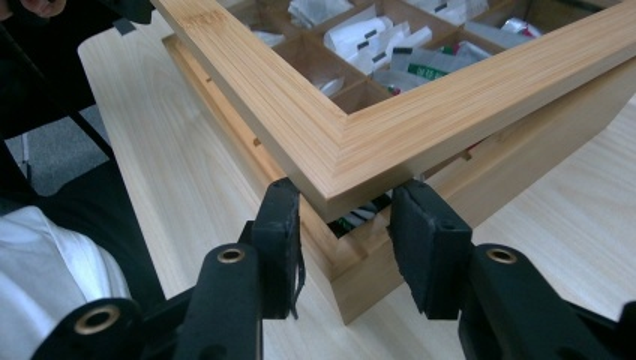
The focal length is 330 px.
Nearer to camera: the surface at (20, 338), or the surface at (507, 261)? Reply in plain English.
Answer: Checking the surface at (20, 338) against the surface at (507, 261), the one with less depth is the surface at (507, 261).
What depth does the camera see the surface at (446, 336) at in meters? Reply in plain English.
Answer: The estimated depth of the surface at (446, 336) from the camera is 0.168 metres.
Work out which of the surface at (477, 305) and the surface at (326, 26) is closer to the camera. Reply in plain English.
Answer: Between the surface at (477, 305) and the surface at (326, 26), the one that comes first in depth is the surface at (477, 305).
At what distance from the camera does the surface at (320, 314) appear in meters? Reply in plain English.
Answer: From the lens, the surface at (320, 314) is about 0.183 metres away.
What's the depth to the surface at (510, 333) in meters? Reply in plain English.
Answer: The camera's distance to the surface at (510, 333) comes out to 0.050 metres.
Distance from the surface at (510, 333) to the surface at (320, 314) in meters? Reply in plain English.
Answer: The direct distance between the surface at (320, 314) and the surface at (510, 333) works out to 0.145 metres.
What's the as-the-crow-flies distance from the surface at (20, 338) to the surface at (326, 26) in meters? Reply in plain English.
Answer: Going straight from the surface at (20, 338) to the surface at (326, 26) covers 0.271 metres.
